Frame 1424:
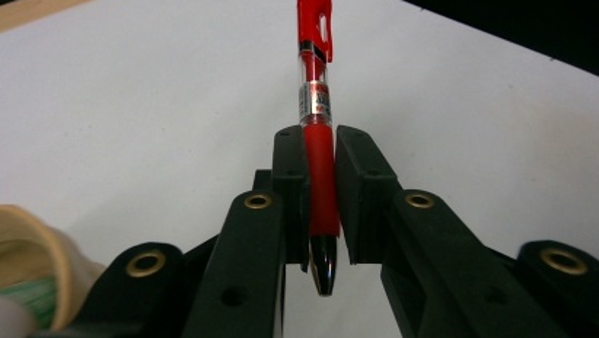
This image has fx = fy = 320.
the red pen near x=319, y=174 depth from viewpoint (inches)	3.9
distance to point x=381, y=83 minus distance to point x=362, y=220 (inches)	6.6
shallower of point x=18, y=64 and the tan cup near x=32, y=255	tan cup near x=32, y=255
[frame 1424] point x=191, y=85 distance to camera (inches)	9.6
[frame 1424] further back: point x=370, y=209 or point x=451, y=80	point x=451, y=80
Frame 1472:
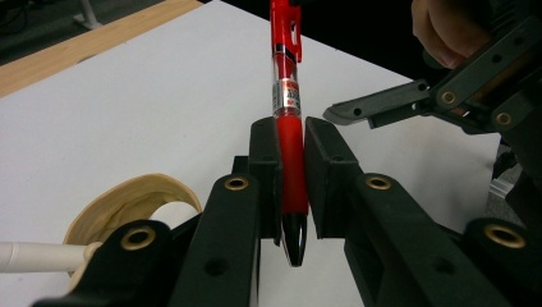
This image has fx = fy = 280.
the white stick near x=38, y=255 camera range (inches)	4.9
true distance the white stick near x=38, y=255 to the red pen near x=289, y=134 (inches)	4.9
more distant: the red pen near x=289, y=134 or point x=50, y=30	point x=50, y=30
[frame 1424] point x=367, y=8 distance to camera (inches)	12.4
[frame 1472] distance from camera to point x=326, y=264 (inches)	9.0
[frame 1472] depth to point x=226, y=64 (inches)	15.3
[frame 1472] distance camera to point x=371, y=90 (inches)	14.6
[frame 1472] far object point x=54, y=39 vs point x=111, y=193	point x=54, y=39
